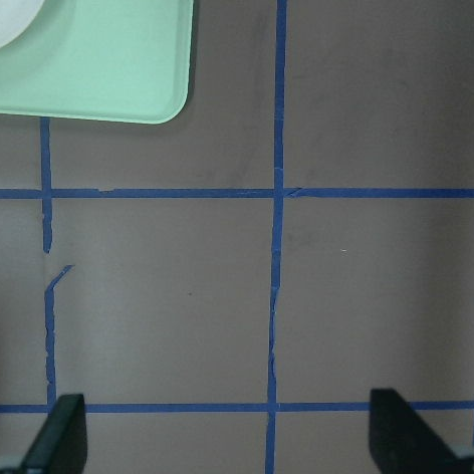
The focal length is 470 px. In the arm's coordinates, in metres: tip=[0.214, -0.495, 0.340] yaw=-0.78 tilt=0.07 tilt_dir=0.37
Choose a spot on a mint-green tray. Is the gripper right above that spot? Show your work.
Mint-green tray: at (103, 56)
Where the gripper would land: (196, 275)
Gap right in the image ~ -0.088 m
Gap up in the image ~ 0.223 m
Image right, in the arm's axes = (cos(yaw), sin(yaw)) = (cos(-0.78), sin(-0.78)) = (0.711, -0.703)
Image up, in the arm's axes = (-sin(yaw), cos(yaw)) = (0.703, 0.711)
Move = gap right * image right + gap up * image up = -0.088 * (0.711, -0.703) + 0.223 * (0.703, 0.711) = (0.094, 0.220) m
Target = tip + move = (0.214, -0.495) + (0.094, 0.220) = (0.308, -0.275) m
Length of the move = sqrt(0.094**2 + 0.220**2) = 0.239 m
Lined up (within 0.02 m)? 0.239 >= 0.02, so no
